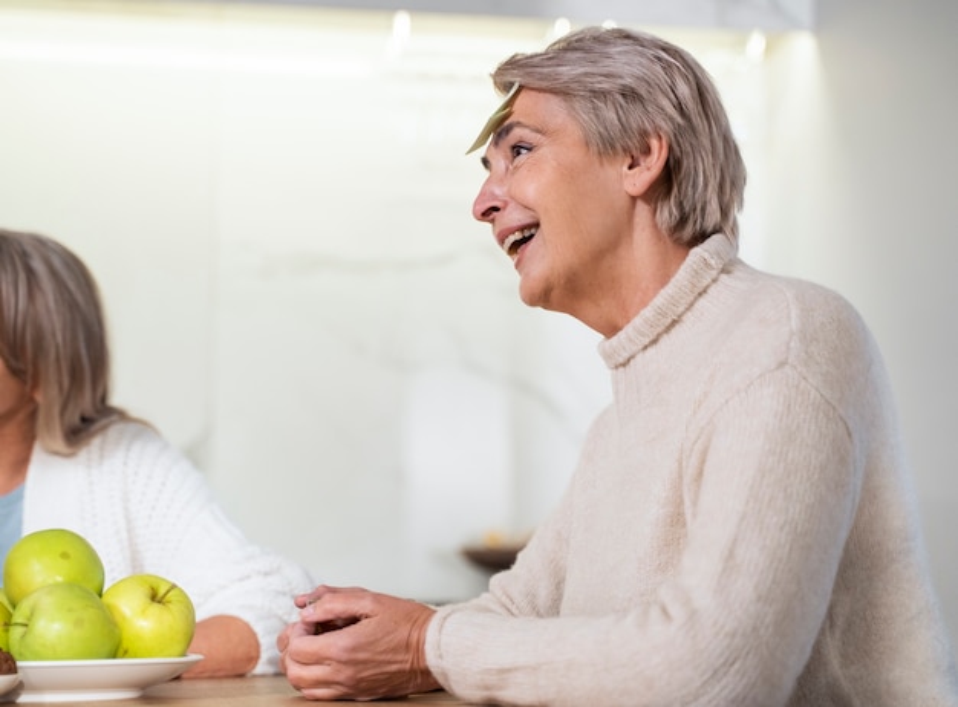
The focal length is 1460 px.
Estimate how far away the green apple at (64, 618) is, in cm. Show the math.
Endpoints: (8, 633), (119, 634)
Real span ≈ 10.2 cm
Span in pixels = √((119 - 8)² + (634 - 633)²) = 111 px
Depth = focal length × real span / span in pixels = 1460 × 10.2 / 111 = 134.2 cm
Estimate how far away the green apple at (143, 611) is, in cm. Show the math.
Endpoints: (103, 603), (192, 603)
Real span ≈ 8.6 cm
Span in pixels = 192 - 103 = 89 px
Depth = focal length × real span / span in pixels = 1460 × 8.6 / 89 = 141.1 cm
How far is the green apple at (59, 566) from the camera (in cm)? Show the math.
Endpoints: (3, 568), (104, 568)
Real span ≈ 9.9 cm
Span in pixels = 104 - 3 = 101 px
Depth = focal length × real span / span in pixels = 1460 × 9.9 / 101 = 143.1 cm
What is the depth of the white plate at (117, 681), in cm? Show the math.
Endpoints: (17, 667), (200, 660)
Real span ≈ 17.0 cm
Span in pixels = √((200 - 17)² + (667 - 660)²) = 183 px
Depth = focal length × real span / span in pixels = 1460 × 17.0 / 183 = 135.6 cm
